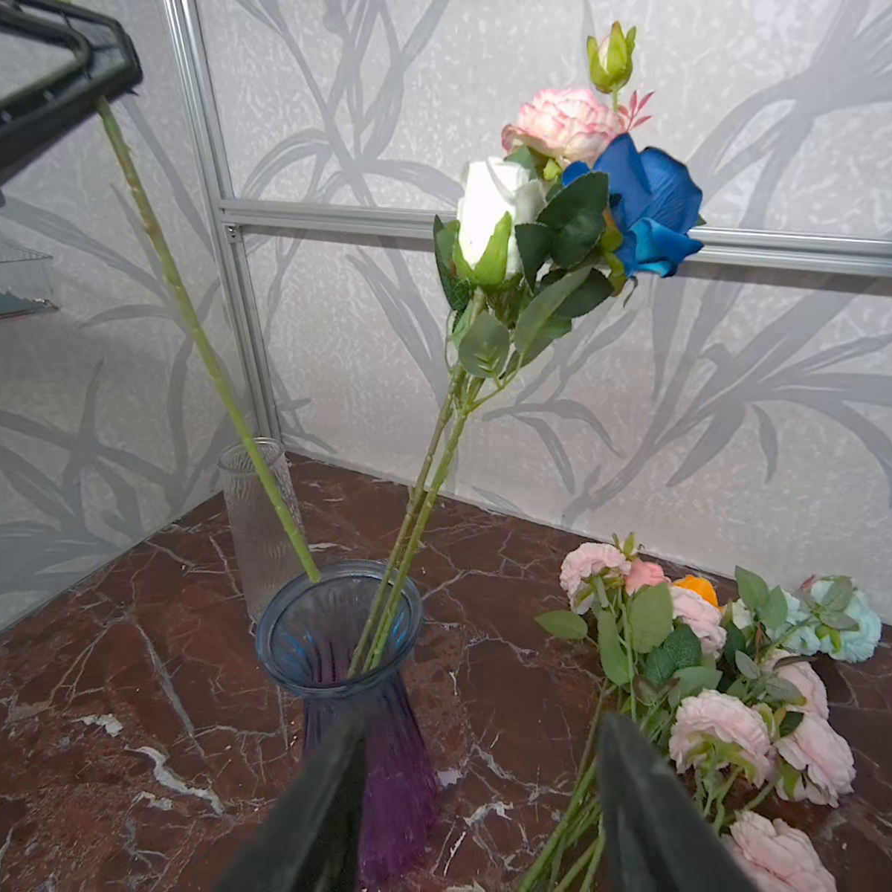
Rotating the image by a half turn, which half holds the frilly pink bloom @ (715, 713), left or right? Left
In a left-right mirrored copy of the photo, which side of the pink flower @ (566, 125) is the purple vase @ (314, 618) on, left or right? Right
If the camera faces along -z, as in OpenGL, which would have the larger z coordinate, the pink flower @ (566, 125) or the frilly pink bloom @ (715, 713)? The pink flower
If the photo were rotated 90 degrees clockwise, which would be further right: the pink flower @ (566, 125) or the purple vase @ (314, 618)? The pink flower
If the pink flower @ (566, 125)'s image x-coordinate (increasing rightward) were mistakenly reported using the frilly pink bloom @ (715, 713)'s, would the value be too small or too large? Too large
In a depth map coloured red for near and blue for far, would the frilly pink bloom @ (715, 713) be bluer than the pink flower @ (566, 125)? Yes
